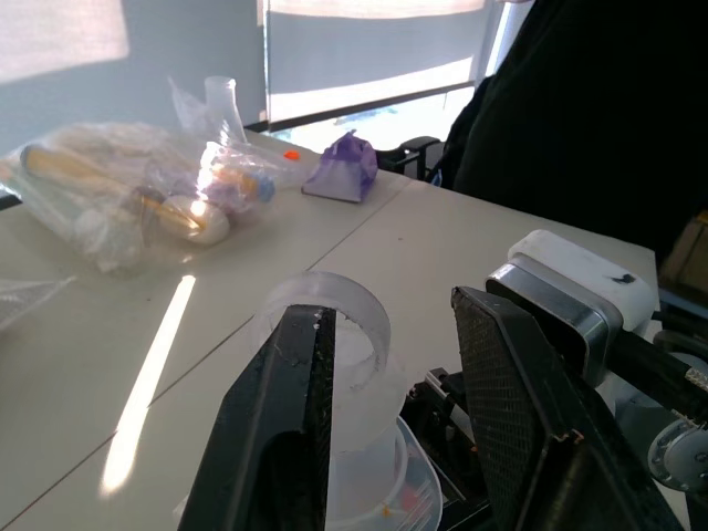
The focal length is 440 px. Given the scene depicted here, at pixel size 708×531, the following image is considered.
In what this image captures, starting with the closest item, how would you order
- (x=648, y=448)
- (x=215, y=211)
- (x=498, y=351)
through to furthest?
(x=498, y=351), (x=648, y=448), (x=215, y=211)

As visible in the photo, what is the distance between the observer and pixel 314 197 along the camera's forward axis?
676 mm

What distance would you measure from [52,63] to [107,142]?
0.263 metres

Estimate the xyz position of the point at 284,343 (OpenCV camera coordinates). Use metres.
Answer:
(-0.012, 0.013, 0.076)

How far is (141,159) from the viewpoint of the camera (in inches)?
21.01

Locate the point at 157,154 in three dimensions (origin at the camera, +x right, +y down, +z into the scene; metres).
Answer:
(-0.242, -0.140, 0.543)

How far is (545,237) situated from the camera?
15.3 centimetres

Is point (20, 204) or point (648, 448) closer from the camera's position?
point (648, 448)

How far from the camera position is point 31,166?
20.65 inches

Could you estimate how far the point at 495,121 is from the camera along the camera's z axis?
747mm

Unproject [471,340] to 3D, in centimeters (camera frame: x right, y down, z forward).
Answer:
(3.1, 1.9, 11.3)

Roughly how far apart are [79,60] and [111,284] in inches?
19.05

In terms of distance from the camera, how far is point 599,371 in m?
0.137

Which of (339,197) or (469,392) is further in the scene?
(339,197)

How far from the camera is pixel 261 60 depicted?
3.466ft

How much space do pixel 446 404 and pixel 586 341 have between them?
114 mm

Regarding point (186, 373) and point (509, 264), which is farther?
point (186, 373)

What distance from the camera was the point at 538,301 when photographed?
13.7 cm

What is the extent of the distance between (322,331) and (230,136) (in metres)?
0.641

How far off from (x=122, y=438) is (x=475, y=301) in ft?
1.036

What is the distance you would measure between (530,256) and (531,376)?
3.52 inches

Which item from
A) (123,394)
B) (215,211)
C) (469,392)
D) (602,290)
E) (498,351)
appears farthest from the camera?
(215,211)

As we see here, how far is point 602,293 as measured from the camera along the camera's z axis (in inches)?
5.15
